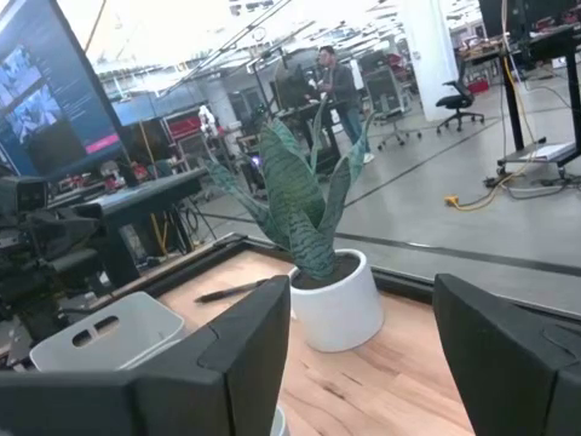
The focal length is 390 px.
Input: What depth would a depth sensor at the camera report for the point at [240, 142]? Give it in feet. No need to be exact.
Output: The point at [240, 142] is at a depth of 18 feet.
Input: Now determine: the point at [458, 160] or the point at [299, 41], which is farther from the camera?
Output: Looking at the point at [458, 160] and the point at [299, 41], the one further back is the point at [299, 41].
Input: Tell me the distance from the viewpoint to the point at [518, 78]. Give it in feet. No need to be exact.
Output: The estimated depth of the point at [518, 78] from the camera is 10 feet.
